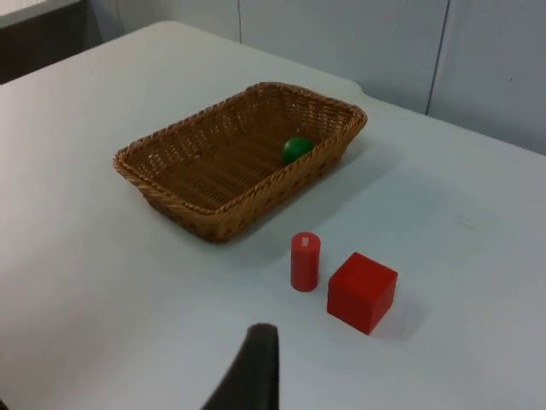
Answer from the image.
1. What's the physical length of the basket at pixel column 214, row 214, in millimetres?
roughly 299 mm
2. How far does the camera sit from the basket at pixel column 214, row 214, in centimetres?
roughly 53.4 cm
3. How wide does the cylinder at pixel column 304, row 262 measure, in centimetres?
roughly 2.8 cm
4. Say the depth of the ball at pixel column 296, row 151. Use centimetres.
roughly 65.1 cm
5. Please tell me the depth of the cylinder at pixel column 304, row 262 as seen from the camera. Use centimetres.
roughly 51.0 cm
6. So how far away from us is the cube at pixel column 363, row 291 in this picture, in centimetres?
roughly 47.4 cm
